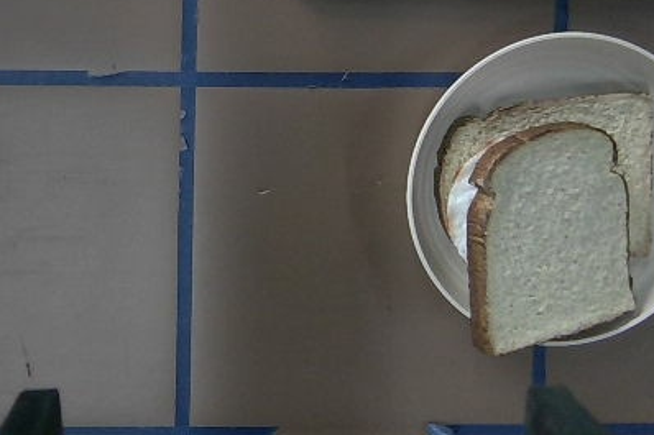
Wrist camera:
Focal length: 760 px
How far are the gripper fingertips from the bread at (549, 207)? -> 347mm
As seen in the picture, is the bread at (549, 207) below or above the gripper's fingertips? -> above
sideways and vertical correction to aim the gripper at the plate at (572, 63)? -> 201mm right, 69mm up
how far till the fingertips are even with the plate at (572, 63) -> 318mm
